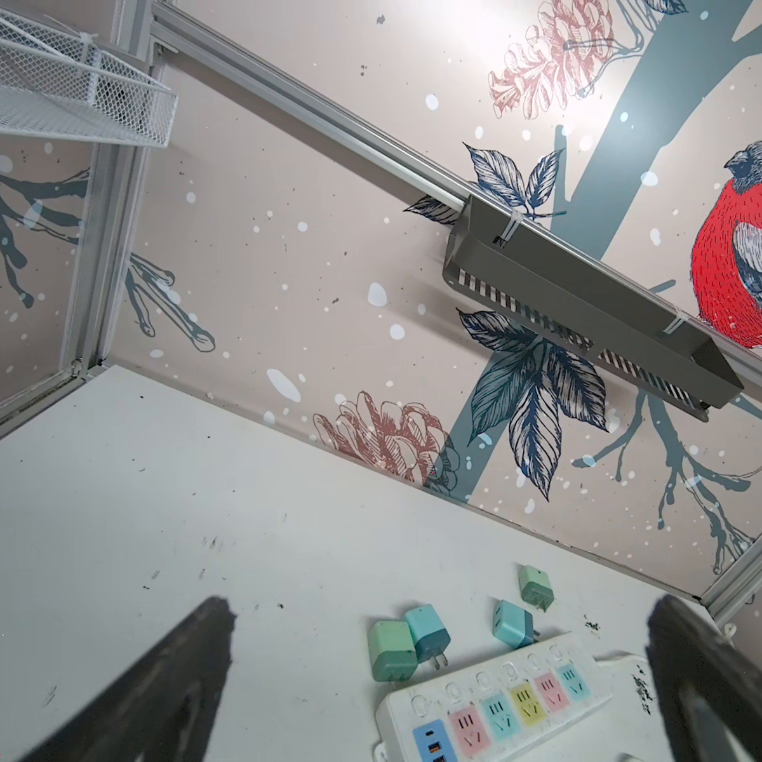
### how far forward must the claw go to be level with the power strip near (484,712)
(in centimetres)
Something like 17.5 centimetres.

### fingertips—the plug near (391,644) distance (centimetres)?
approx 40.7 centimetres

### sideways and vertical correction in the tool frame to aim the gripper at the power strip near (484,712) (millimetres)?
You'd move 50 millimetres to the right and 384 millimetres down.

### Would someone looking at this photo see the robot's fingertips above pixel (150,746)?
Yes.

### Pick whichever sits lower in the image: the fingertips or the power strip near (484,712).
The power strip near (484,712) is lower in the image.

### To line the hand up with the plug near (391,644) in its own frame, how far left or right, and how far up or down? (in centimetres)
The sideways and vertical offset from the gripper's axis to the plug near (391,644) is 4.3 centimetres to the left and 34.3 centimetres down.

